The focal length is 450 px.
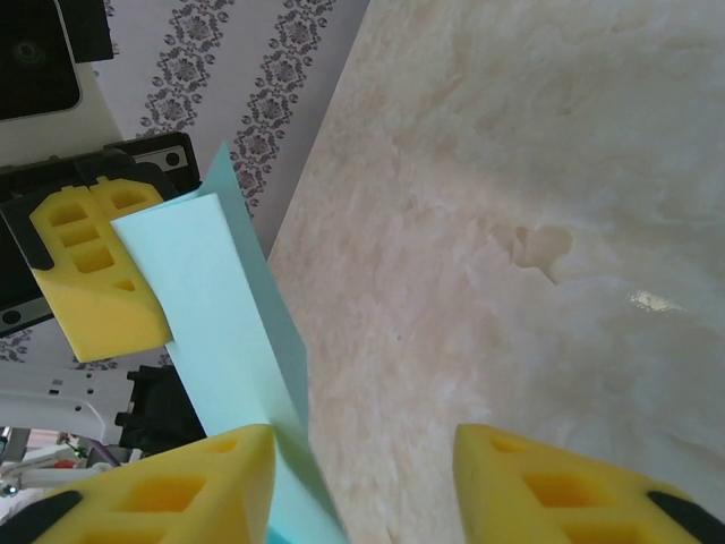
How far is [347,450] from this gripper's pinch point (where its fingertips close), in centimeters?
26.6

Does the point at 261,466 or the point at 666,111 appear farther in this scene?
the point at 666,111

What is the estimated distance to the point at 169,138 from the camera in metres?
0.185

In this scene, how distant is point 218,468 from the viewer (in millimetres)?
71

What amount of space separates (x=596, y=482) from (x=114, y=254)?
0.130 metres

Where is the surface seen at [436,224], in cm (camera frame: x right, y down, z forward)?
(5.2, -3.7, 31.7)

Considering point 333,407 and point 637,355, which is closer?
point 637,355

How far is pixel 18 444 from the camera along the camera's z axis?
33.61 inches

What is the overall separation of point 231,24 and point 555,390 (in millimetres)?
651

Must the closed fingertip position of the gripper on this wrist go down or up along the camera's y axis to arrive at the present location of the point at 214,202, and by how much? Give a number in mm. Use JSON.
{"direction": "up", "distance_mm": 48}

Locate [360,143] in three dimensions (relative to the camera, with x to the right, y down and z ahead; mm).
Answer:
(-3, -148, 495)

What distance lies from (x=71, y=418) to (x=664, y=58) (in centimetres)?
51.3

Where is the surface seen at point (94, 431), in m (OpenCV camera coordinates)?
(-0.255, 0.147, 0.419)

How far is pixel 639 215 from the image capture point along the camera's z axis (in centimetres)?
18.5

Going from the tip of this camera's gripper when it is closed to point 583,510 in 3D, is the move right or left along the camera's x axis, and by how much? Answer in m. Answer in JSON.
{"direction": "right", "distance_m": 0.029}

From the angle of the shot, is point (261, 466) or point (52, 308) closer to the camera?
point (261, 466)

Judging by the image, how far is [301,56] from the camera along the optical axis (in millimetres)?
668

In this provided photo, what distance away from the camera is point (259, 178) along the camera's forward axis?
0.714 meters

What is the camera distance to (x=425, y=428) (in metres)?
0.268

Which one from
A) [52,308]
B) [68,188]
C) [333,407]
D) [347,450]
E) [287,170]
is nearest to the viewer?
[52,308]

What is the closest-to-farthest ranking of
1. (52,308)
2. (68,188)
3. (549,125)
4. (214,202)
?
(214,202)
(52,308)
(68,188)
(549,125)

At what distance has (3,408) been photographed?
0.393m

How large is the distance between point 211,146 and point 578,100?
573mm

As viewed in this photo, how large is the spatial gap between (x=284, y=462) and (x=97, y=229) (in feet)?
0.300

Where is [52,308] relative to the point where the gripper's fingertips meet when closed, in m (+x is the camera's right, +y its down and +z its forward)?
(-0.085, -0.027, 0.027)

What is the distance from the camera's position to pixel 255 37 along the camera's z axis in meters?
0.641

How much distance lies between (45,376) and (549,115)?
47.1 cm
